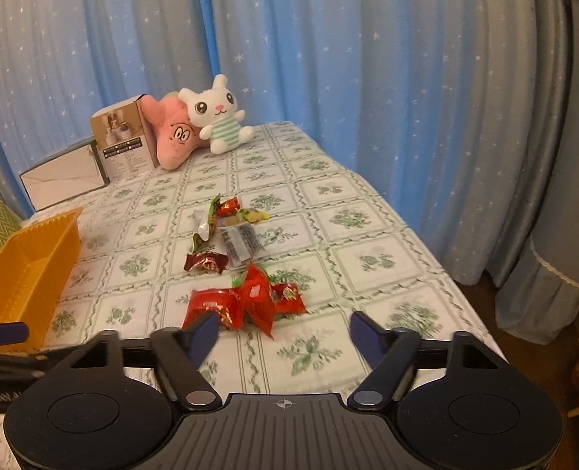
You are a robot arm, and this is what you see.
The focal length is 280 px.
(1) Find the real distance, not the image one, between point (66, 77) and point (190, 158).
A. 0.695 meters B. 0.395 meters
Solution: A.
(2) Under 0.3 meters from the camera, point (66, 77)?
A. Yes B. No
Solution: B.
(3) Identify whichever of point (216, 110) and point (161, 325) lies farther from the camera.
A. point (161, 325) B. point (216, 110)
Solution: B.
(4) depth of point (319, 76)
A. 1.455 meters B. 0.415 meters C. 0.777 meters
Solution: C.
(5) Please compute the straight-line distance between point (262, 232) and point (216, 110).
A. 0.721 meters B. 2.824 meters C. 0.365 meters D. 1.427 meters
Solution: C.
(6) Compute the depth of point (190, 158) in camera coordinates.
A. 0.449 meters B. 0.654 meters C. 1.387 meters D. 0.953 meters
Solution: B.
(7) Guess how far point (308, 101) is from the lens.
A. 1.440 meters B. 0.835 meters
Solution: B.
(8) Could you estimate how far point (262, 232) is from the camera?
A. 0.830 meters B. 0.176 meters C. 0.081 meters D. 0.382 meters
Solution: D.
